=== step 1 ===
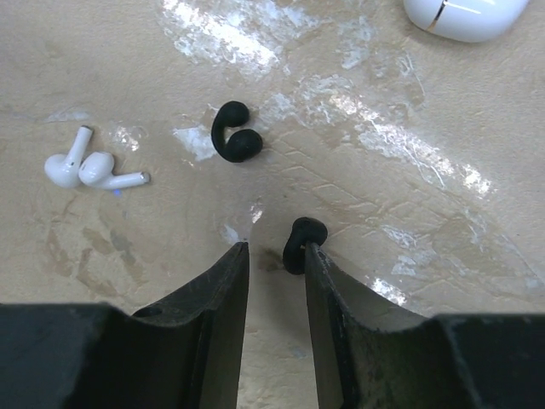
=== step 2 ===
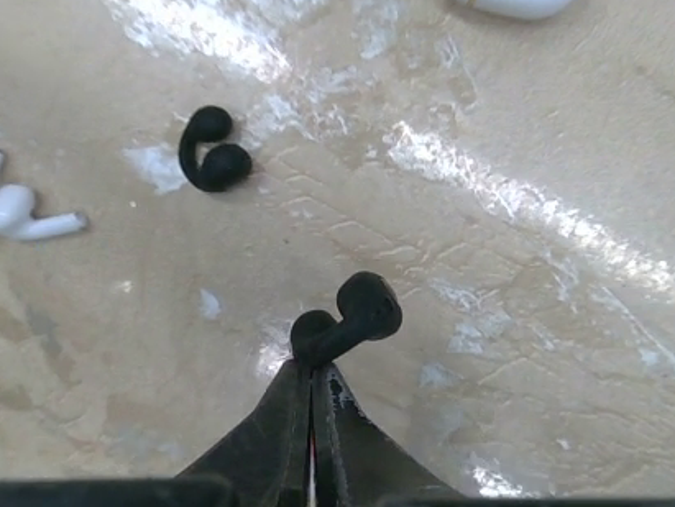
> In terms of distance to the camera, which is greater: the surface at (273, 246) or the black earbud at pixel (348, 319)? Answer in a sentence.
I'd go with the surface at (273, 246).
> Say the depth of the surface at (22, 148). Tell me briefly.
217 millimetres or so.
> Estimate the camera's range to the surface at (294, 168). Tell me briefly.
209 millimetres from the camera.
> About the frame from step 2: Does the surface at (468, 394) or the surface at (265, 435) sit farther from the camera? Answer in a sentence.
The surface at (468, 394), it's more distant.
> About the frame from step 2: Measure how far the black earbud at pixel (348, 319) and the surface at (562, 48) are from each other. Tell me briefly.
Close to 120 millimetres.
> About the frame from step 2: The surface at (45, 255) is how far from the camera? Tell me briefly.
Roughly 217 millimetres.
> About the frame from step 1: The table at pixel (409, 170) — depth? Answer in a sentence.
That's 150 millimetres.
